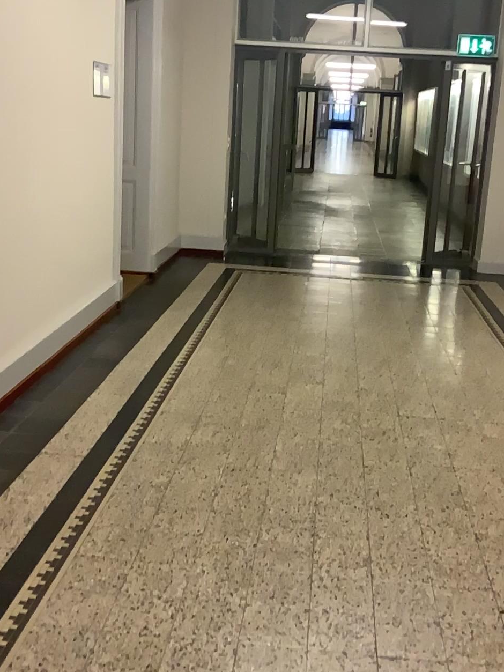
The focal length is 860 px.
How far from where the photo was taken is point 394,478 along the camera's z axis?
3672mm

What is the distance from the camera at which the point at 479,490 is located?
11.8ft

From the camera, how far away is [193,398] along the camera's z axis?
451cm

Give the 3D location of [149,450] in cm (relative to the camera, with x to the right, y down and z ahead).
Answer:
(-45, 50, 383)

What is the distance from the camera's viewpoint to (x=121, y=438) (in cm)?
394

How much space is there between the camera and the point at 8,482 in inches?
135

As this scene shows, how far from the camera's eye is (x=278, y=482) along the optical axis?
11.7 ft

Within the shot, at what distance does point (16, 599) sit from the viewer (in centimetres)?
269

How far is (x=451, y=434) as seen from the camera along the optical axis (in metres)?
4.20

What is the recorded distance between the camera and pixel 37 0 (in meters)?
4.29

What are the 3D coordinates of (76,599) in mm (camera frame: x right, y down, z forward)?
(-534, 805, 2711)

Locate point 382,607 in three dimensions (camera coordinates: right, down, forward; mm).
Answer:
(412, 851, 2736)
